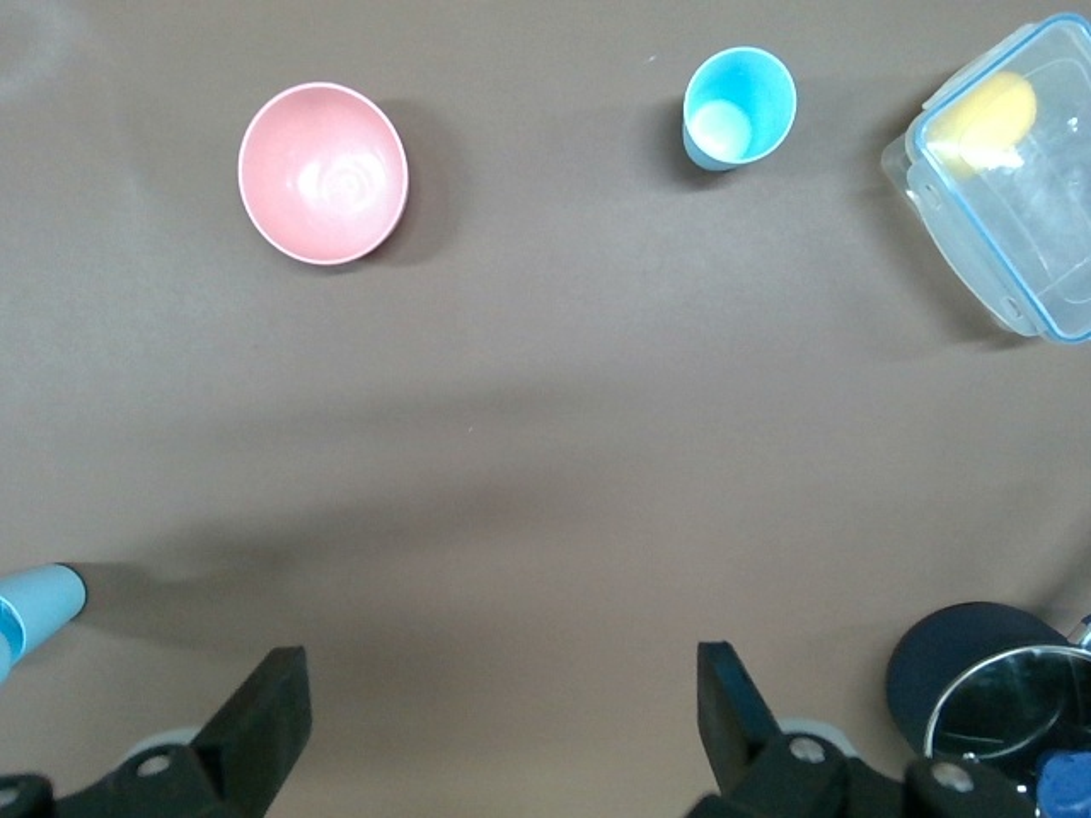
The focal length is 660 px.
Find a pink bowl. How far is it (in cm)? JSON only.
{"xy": [324, 171], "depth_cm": 54.5}
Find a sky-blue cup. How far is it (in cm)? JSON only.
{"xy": [740, 94], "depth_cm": 50.7}
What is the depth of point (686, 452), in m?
0.567
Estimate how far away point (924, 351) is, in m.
0.540
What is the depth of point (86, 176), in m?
0.567
